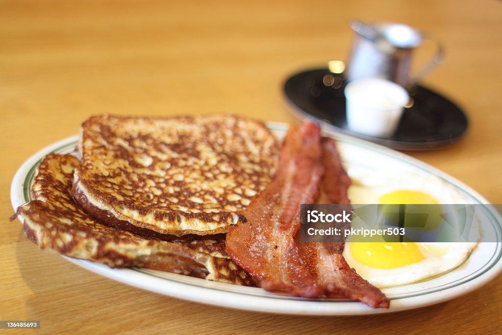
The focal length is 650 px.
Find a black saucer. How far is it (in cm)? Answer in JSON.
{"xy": [412, 126], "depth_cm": 51.0}
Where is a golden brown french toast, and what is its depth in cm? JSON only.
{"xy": [111, 242], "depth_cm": 32.3}
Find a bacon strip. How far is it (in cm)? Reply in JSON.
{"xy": [282, 226], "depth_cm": 36.2}
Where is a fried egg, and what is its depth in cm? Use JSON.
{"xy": [401, 254], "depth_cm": 36.1}
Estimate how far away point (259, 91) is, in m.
0.56
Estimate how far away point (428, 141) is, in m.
0.48
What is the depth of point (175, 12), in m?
0.72
